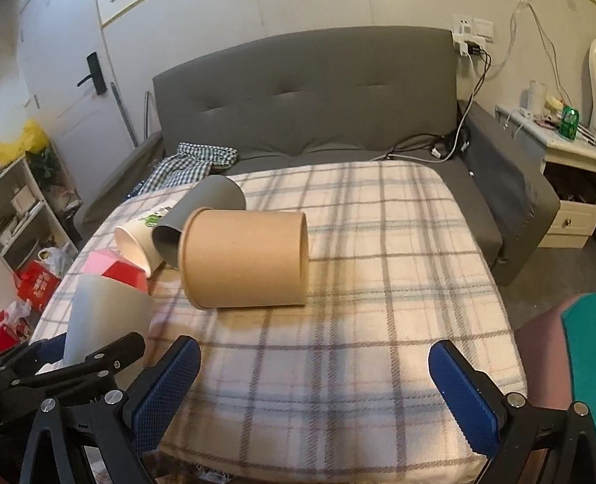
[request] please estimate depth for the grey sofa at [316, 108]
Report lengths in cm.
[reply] Approximately 85.2 cm
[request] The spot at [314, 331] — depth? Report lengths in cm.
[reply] Approximately 20.4 cm
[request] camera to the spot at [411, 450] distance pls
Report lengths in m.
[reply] Approximately 0.121 m
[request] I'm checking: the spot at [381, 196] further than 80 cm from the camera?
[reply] No
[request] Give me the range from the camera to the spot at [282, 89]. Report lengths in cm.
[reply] Approximately 84.0 cm
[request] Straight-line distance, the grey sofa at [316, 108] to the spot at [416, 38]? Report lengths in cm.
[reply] Approximately 42.8 cm
